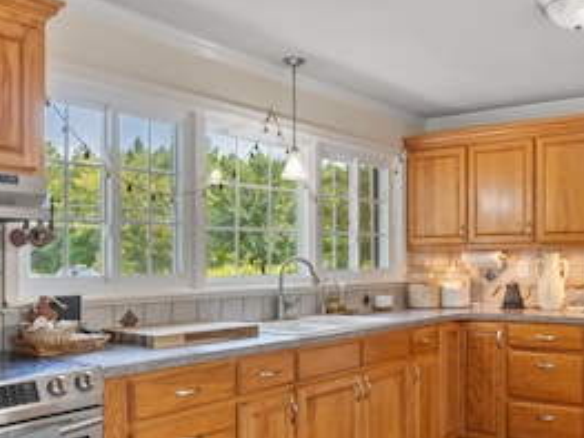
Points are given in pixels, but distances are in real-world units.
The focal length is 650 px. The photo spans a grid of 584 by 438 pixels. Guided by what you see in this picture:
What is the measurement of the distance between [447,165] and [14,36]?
9.54 ft

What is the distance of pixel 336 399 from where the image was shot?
3056 millimetres

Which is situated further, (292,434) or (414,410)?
(414,410)

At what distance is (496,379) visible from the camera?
12.6 ft

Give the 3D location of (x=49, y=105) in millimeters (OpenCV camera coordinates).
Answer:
(-979, -462, 2942)

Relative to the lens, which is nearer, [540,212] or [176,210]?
[176,210]

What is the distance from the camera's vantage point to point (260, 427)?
2688 millimetres

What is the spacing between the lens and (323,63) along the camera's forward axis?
3727 millimetres

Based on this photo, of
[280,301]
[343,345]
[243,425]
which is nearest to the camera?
[243,425]

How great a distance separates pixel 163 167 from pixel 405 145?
203 cm

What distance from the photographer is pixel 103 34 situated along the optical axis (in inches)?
119

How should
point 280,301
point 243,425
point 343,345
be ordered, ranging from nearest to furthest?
point 243,425, point 343,345, point 280,301

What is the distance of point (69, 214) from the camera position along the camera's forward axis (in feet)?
9.71

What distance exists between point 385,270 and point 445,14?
212 cm

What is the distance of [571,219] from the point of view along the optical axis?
3.88 metres

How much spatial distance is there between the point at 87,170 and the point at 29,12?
0.79 m

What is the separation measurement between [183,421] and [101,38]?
1.67m

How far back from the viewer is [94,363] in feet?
7.43

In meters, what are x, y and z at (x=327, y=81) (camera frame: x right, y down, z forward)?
(0.24, -0.83, 4.07)

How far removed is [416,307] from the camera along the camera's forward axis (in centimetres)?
448

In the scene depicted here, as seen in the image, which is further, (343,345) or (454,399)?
(454,399)

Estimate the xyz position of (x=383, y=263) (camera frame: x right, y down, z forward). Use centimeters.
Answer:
(68, 33, 466)

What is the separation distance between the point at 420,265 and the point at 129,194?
7.87ft
